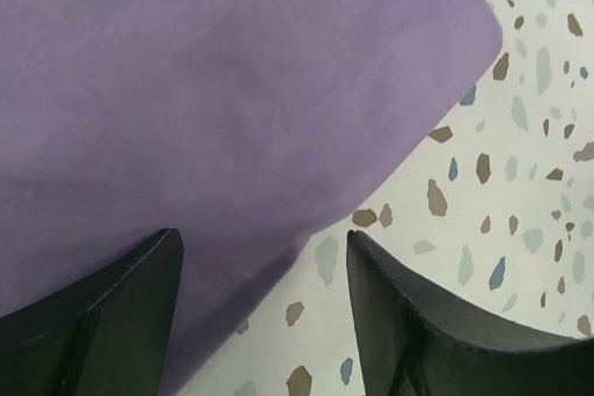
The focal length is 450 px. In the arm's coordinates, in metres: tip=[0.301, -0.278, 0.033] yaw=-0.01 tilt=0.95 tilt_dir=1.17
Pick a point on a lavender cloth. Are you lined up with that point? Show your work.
Lavender cloth: pixel (209, 60)
Where the gripper would land if lowered straight down: (242, 234)
Offset right in the picture ≈ -0.015 m
Offset up in the picture ≈ 0.060 m
Picture right, in the arm's axes = (cos(yaw), sin(yaw)) = (cos(-0.01), sin(-0.01)) = (1.000, -0.010)
Picture up, in the arm's axes = (-sin(yaw), cos(yaw)) = (0.010, 1.000)
Move = offset right × picture right + offset up × picture up = -0.015 × (1.000, -0.010) + 0.060 × (0.010, 1.000) = (-0.014, 0.060) m
Goal = tip + move = (0.301, -0.278) + (-0.014, 0.060) = (0.287, -0.218) m
Distance to move = √((-0.014)² + 0.060²) = 0.062 m
Lined up (within 0.02 m)? 0.062 ≥ 0.02, so no
